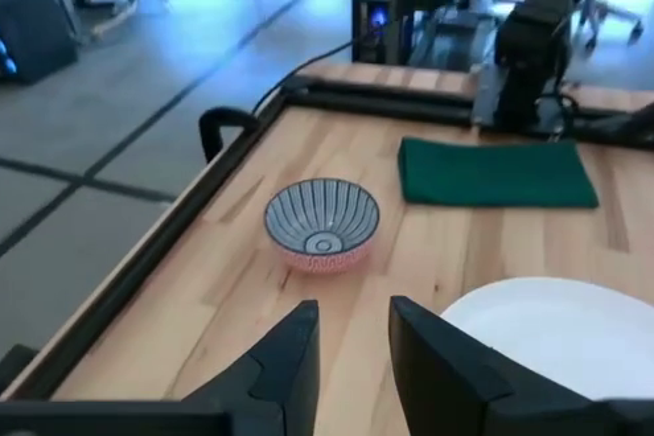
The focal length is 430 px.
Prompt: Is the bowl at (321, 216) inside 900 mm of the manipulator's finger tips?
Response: yes

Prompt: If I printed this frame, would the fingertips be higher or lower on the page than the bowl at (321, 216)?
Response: lower

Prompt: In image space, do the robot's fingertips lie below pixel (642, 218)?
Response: yes

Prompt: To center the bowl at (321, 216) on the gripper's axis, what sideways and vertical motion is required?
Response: 1 mm to the left, 82 mm down

